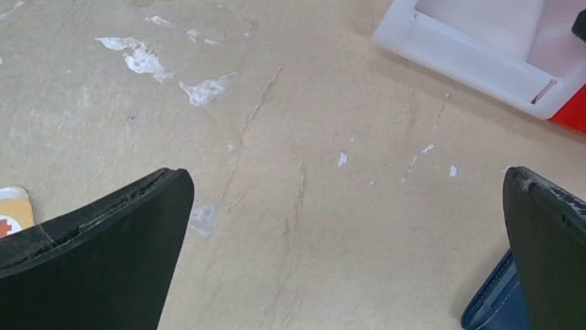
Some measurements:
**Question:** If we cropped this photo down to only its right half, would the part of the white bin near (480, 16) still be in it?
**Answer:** Yes.

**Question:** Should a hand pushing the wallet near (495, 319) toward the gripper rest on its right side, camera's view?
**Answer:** Yes.

